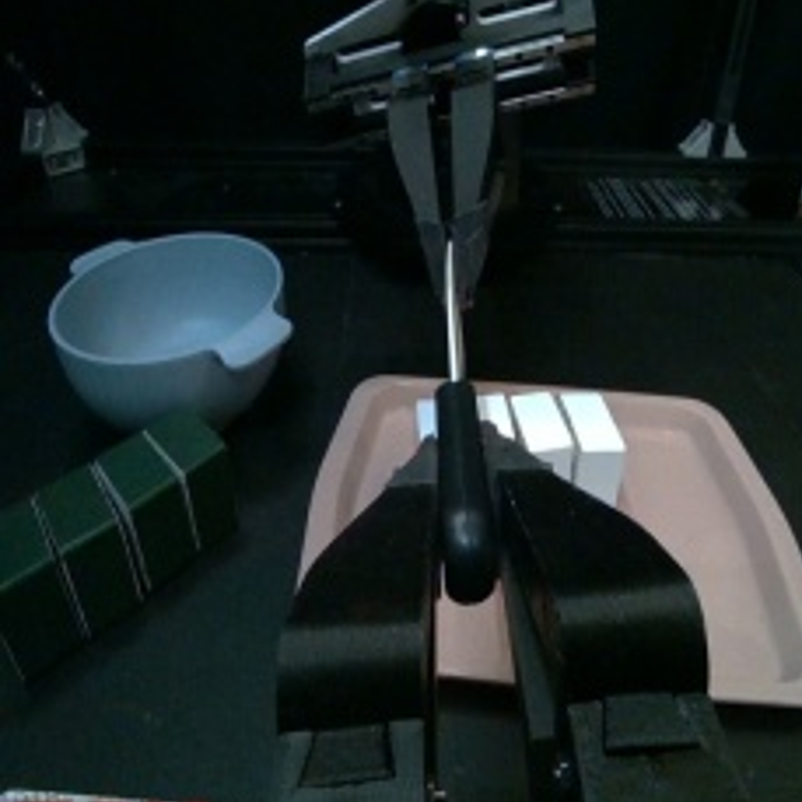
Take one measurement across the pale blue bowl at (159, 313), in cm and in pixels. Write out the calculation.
True span: about 11.9 cm
Edge pixels: (50, 330), (292, 330)
Span in pixels = 292 - 50 = 242 px
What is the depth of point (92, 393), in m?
0.26
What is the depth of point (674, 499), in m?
0.28
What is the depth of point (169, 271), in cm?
34.0
